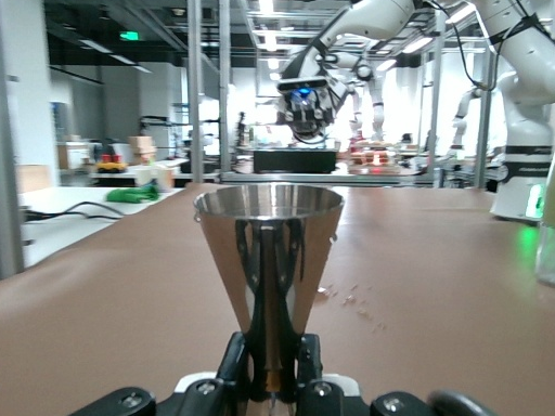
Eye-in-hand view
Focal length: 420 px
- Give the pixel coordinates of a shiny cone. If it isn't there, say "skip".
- [269, 274]
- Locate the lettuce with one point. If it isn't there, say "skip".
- skip
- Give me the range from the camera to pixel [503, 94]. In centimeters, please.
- Pixel [503, 94] sits about 99.0 cm away.
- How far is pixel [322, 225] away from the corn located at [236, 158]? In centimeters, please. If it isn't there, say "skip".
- skip
